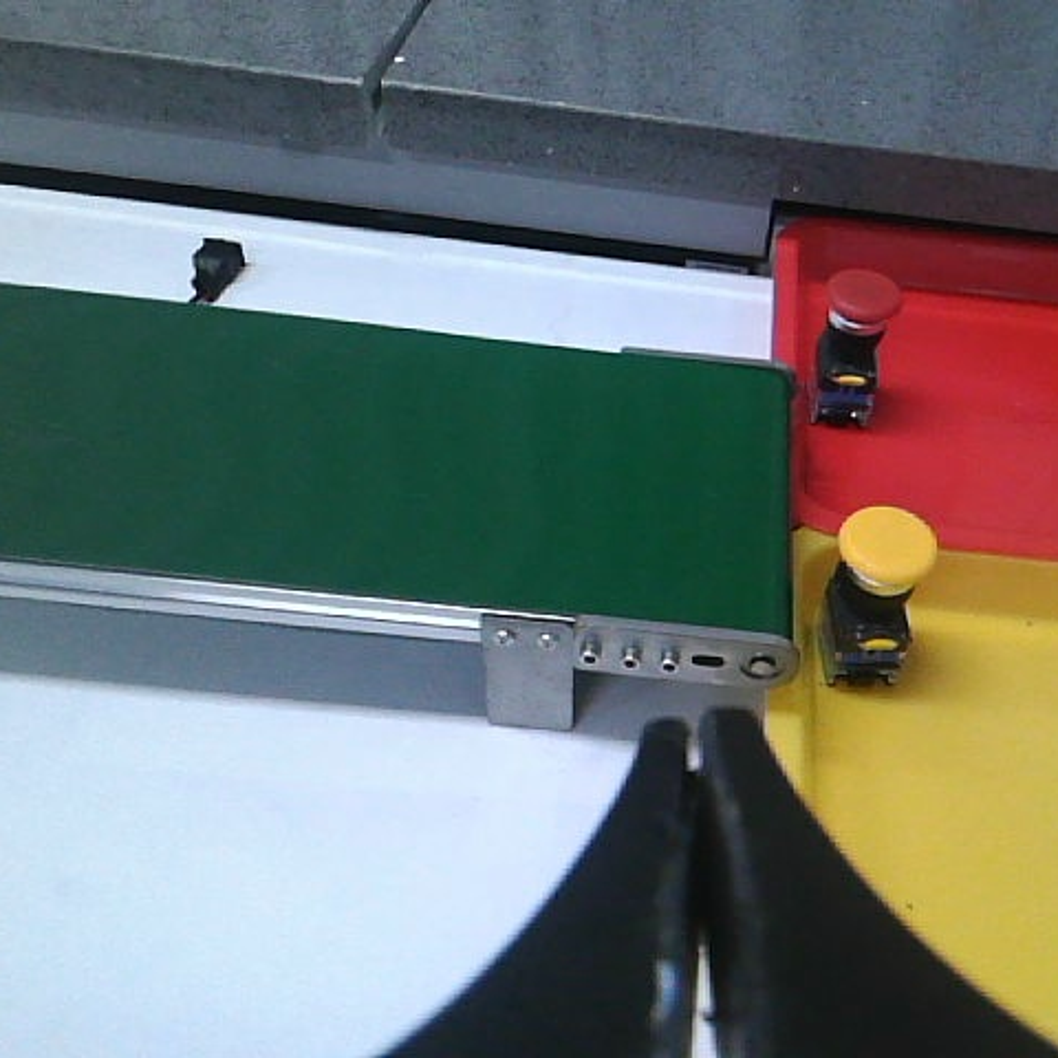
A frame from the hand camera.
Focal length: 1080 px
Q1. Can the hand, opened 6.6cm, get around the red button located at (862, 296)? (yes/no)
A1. Yes

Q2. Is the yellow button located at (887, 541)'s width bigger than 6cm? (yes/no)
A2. No

